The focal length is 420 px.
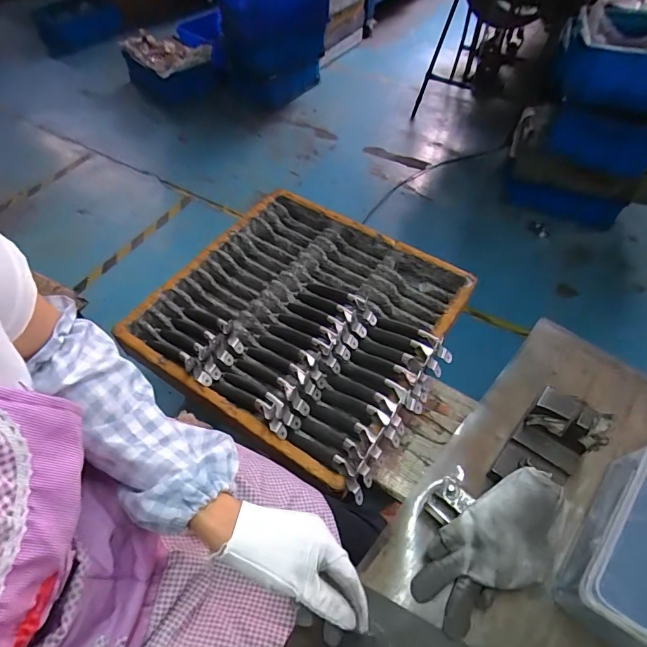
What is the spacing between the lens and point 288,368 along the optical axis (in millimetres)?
780

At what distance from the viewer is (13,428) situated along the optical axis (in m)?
0.23

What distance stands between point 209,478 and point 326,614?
13.7cm

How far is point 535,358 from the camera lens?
532mm

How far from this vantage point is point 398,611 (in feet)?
1.21

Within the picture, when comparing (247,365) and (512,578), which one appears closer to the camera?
(512,578)

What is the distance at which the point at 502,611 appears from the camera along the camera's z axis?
0.37 metres

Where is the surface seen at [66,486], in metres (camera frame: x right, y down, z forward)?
(-0.166, 0.105, 0.266)

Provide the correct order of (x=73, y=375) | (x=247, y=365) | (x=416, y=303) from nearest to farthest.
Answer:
(x=73, y=375) → (x=247, y=365) → (x=416, y=303)

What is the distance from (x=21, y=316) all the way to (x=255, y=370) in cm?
53.1

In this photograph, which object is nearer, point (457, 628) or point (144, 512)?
point (144, 512)

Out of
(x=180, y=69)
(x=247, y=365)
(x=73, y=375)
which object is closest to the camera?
(x=73, y=375)

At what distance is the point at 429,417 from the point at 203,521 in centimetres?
68.4

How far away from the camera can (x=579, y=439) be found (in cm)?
41.7

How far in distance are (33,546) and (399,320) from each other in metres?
0.78

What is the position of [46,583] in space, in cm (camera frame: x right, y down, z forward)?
(-17.4, 16.4, 25.6)

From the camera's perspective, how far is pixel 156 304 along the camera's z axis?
88.0 centimetres

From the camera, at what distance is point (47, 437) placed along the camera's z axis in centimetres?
25.2

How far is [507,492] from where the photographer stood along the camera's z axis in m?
0.37

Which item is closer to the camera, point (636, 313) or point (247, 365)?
point (247, 365)

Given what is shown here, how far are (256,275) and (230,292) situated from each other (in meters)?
0.07

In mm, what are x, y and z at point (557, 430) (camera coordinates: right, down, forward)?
(233, 107, 422)

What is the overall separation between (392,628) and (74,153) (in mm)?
2766
